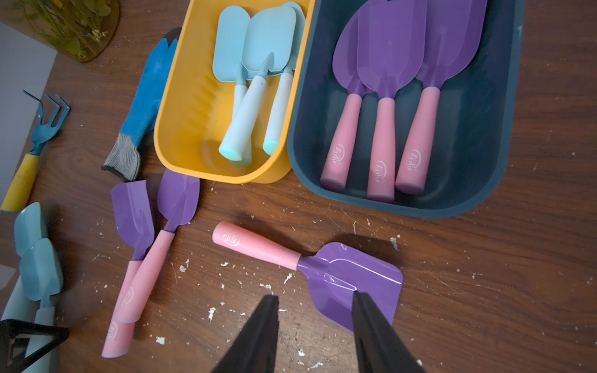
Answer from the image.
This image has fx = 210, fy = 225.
1. Someone faces the lens and wants the purple shovel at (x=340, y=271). Starting from the pink handle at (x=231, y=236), which way should they reach, their right or left?
Left.
2. With a barrier placed midway between the pink handle and the purple shovel, which side of it in the image, right or left, would the arm reach to grab the pink handle?
Left.
